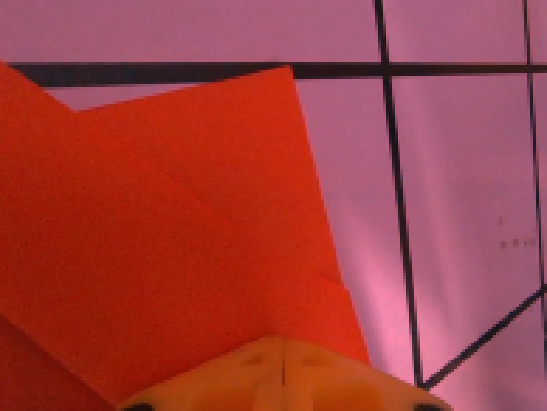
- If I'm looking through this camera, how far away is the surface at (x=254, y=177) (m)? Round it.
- Roughly 0.09m
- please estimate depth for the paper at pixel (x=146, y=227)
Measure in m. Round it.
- Roughly 0.07m
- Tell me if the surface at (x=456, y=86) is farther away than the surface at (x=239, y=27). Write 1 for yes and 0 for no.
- 1
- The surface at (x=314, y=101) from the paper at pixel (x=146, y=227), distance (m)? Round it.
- Roughly 0.05m
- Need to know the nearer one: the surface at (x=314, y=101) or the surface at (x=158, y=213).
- The surface at (x=158, y=213)
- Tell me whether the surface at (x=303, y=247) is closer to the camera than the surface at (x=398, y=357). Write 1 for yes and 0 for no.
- 1
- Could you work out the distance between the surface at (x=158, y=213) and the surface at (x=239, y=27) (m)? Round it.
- Roughly 0.04m
